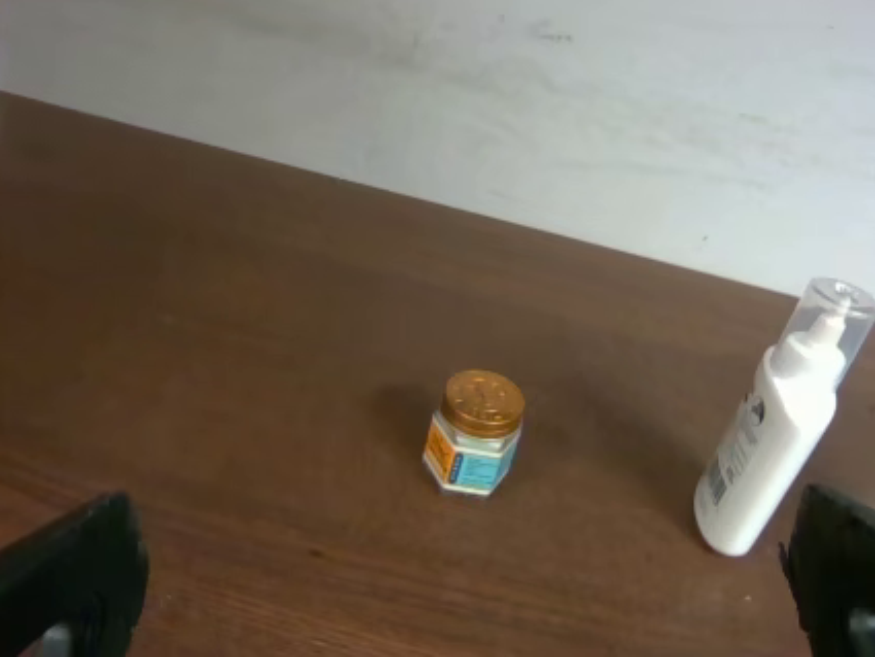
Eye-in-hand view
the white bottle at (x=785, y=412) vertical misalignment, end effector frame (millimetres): down by 99
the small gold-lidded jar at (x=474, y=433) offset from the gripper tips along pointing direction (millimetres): 172
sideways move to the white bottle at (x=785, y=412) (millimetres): right by 131
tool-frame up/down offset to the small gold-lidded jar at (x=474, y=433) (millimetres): down by 120
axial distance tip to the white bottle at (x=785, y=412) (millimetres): 159
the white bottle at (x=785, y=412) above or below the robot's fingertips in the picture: above
